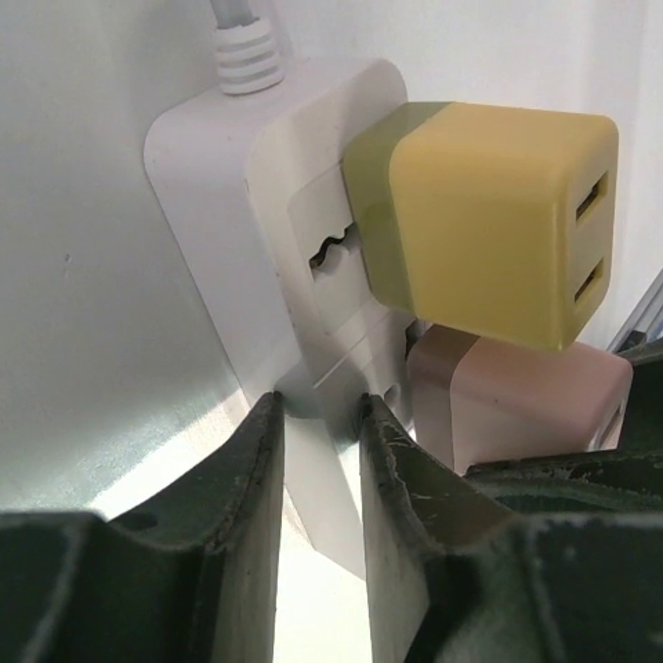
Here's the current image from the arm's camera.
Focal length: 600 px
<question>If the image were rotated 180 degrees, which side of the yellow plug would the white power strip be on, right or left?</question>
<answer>Right.</answer>
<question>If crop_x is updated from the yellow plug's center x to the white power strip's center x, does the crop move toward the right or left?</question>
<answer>Left.</answer>
